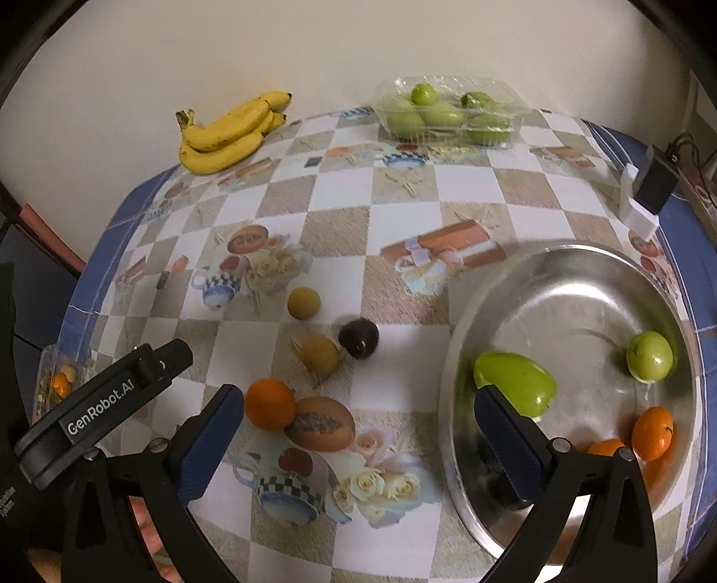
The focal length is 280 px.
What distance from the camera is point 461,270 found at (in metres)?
0.205

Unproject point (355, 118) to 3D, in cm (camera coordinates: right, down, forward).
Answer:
(-0.3, -29.7, 35.6)

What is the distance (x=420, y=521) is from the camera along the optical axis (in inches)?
5.28

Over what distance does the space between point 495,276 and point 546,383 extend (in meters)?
0.076

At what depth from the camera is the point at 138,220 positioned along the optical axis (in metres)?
0.400

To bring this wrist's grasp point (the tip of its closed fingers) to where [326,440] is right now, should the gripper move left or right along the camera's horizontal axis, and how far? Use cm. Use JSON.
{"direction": "left", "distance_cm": 2.3}

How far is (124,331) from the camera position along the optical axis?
27.2cm

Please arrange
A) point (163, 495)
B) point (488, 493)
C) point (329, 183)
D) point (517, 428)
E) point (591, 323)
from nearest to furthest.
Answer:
1. point (163, 495)
2. point (517, 428)
3. point (488, 493)
4. point (591, 323)
5. point (329, 183)

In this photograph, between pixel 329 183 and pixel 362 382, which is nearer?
pixel 362 382

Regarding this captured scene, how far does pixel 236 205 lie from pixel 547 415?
1.269ft

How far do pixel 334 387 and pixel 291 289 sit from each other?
94 millimetres

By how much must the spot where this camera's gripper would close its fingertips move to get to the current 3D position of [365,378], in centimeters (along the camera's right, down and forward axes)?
(0.4, 1.2, 5.7)

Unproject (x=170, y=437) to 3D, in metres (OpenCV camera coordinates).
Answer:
(-0.175, 0.121, 0.193)

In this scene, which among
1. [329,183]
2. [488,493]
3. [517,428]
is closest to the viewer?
[517,428]

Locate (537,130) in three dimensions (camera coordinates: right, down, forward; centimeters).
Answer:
(26.0, -25.7, 27.1)

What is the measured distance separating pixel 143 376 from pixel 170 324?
0.649 ft

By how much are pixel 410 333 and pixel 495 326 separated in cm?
6.1

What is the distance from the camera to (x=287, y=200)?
0.288 metres

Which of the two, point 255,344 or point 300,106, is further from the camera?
point 300,106

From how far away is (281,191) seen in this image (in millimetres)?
299

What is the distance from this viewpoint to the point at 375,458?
16.1 centimetres

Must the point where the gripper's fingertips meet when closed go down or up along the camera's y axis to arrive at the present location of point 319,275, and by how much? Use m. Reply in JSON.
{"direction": "up", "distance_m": 0.065}

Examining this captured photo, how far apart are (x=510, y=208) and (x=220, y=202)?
353 mm

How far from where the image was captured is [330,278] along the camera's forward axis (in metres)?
0.228

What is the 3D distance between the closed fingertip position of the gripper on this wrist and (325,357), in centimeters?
5.6

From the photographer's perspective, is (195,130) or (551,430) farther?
(195,130)

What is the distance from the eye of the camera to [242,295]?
24.3cm
